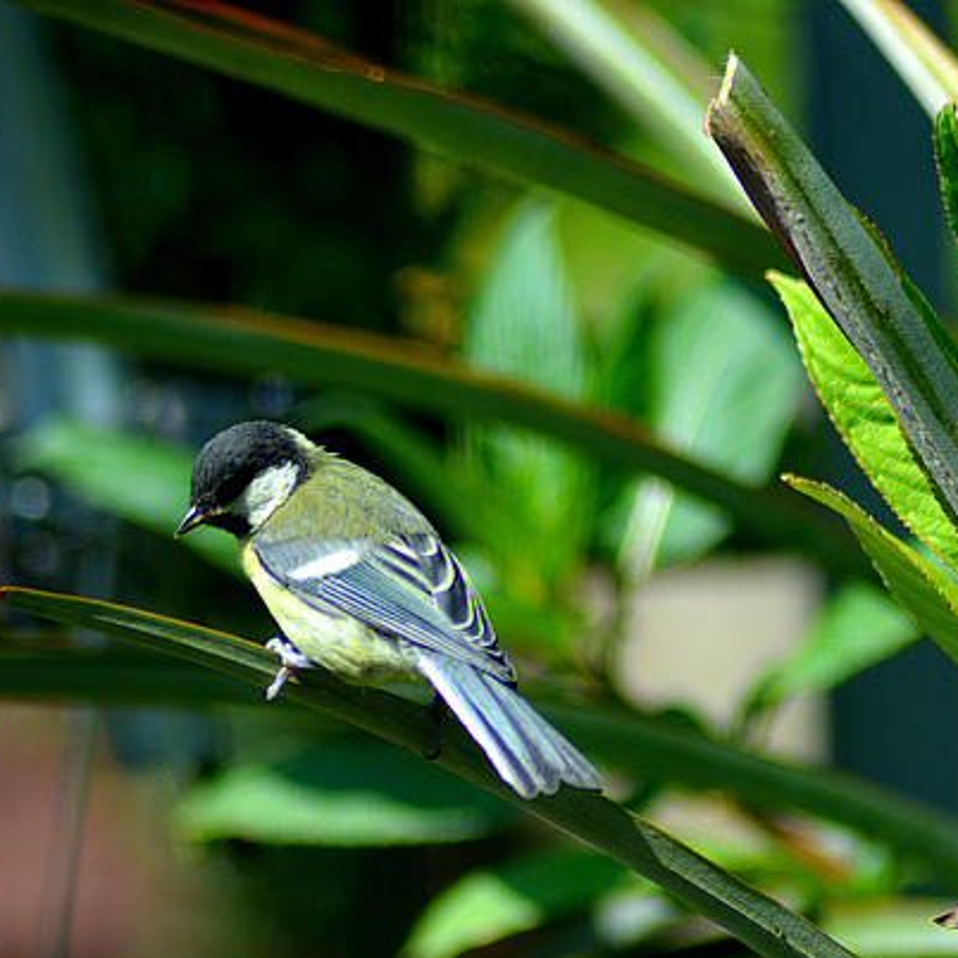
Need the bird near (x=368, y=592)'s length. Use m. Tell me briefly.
About 0.143m, I think.
